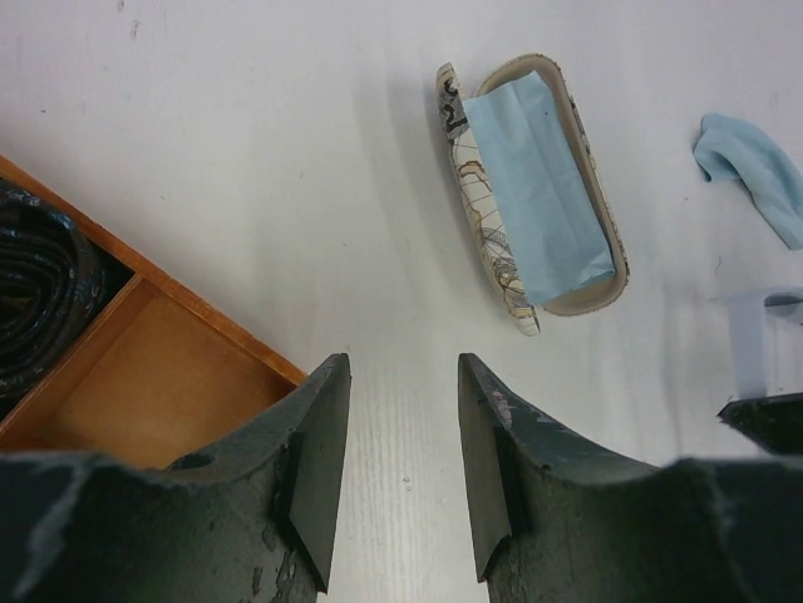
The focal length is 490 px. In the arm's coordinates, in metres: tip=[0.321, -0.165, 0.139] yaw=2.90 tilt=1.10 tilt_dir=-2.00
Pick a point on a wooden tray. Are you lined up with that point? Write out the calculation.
Wooden tray: at (163, 376)
Spot straight below the gripper: (324, 376)
Offset right in the picture ≈ -0.079 m
Offset up in the picture ≈ 0.000 m
Picture right, in the arm's axes = (cos(yaw), sin(yaw)) = (cos(2.90), sin(2.90)) = (-0.971, 0.239)
Picture up, in the arm's axes = (-sin(yaw), cos(yaw)) = (-0.239, -0.971)
Move = offset right * picture right + offset up * picture up = -0.079 * (-0.971, 0.239) + 0.000 * (-0.239, -0.971) = (0.077, -0.019) m
Goal = tip + move = (0.321, -0.165) + (0.077, -0.019) = (0.398, -0.184) m
Distance to move = sqrt(0.077^2 + (-0.019)^2) = 0.079 m
Lined up (within 0.02 m)? 0.079 >= 0.02, so no
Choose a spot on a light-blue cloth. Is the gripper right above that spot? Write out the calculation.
Light-blue cloth: at (556, 238)
Spot straight below the gripper: (324, 376)
Offset right in the picture ≈ 0.136 m
Offset up in the picture ≈ 0.084 m
Picture right, in the arm's axes = (cos(yaw), sin(yaw)) = (cos(2.90), sin(2.90)) = (-0.971, 0.239)
Picture up, in the arm's axes = (-sin(yaw), cos(yaw)) = (-0.239, -0.971)
Move = offset right * picture right + offset up * picture up = 0.136 * (-0.971, 0.239) + 0.084 * (-0.239, -0.971) = (-0.152, -0.049) m
Goal = tip + move = (0.321, -0.165) + (-0.152, -0.049) = (0.169, -0.214) m
Distance to move = sqrt((-0.152)^2 + (-0.049)^2) = 0.160 m
Lined up (within 0.02 m)? 0.160 >= 0.02, so no
